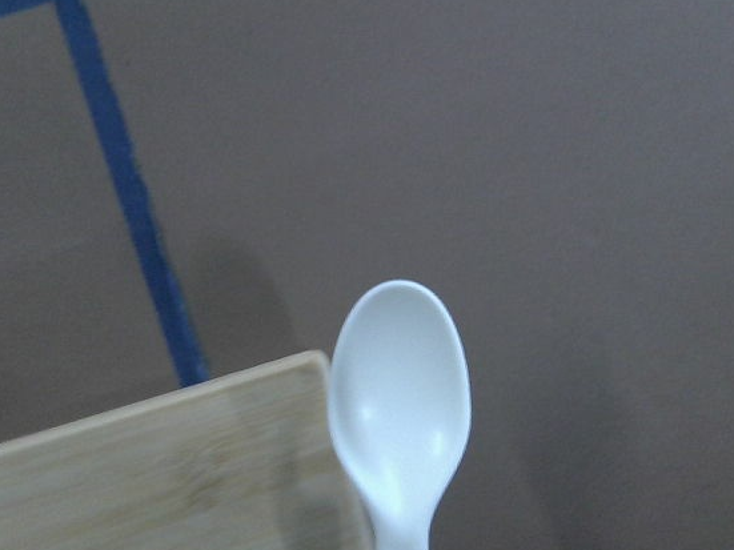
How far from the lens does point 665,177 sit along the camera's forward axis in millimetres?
222

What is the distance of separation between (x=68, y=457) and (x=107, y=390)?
0.024 m

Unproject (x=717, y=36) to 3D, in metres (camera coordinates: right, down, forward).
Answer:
(0.126, -0.086, 0.226)

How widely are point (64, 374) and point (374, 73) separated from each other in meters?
0.143

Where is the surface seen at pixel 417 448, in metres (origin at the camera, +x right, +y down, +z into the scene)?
(0.012, 0.042, 0.149)

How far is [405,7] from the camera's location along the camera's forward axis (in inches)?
8.49

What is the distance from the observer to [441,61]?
21.6cm

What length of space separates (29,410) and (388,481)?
12.4cm

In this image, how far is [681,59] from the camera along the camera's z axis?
0.224 m

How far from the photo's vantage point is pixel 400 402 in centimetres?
15.2

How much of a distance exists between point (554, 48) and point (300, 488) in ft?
0.562

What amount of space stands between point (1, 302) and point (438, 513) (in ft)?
0.521

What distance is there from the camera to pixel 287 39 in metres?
0.211

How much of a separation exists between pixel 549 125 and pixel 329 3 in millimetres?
87

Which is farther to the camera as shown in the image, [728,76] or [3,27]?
[728,76]

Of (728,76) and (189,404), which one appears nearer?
(189,404)

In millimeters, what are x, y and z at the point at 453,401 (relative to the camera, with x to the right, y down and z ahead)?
(22, 32, 159)

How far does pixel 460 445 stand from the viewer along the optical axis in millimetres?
156

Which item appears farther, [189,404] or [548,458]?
[548,458]

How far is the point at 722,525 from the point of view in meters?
0.218

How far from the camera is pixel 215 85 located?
208 mm
